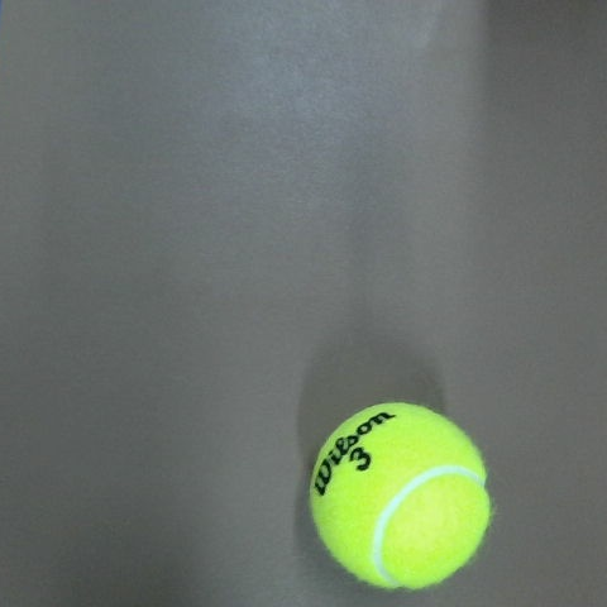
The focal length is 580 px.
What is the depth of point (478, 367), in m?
0.29
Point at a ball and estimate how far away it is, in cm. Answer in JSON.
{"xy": [397, 493], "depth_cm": 22.3}
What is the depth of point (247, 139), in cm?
29.2
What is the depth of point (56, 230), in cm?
28.5
